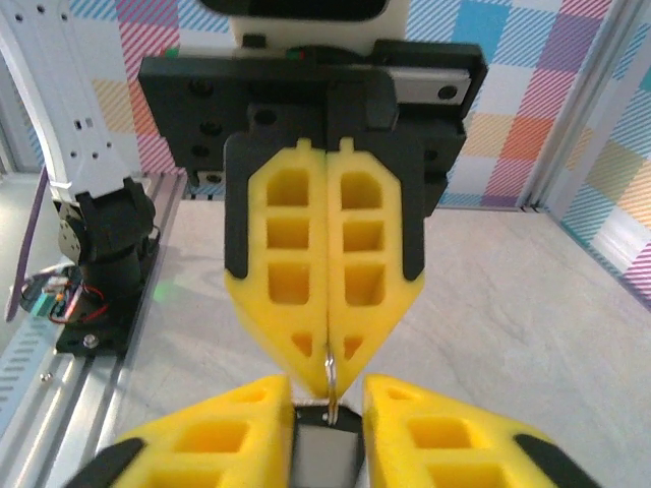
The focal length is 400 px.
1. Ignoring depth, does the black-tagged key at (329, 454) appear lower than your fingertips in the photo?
Yes.
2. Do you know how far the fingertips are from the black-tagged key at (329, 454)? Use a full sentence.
The straight-line distance between the gripper tips and the black-tagged key at (329, 454) is 0.013 m.
